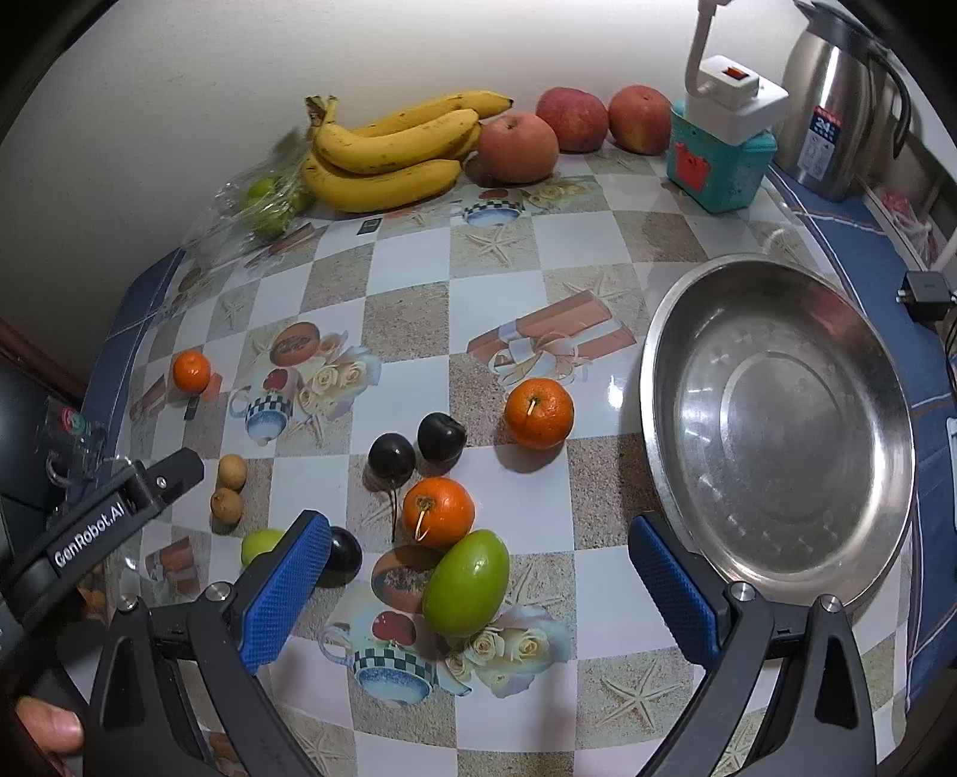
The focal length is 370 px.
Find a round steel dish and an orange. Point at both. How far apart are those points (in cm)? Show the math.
Round steel dish: pixel (776, 419), depth ≈ 17.4 cm
Orange: pixel (539, 411), depth ≈ 17.7 cm
Offset in the image plane ≈ 15.8 cm
Depth offset = 17.7 − 17.4 = 0.3 cm
Distance = √(offset in the image plane² + depth offset²) = √(15.8² + 0.3²) = 15.8 cm
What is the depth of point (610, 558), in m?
0.171
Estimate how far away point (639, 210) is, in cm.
24.9
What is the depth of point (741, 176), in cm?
19.3
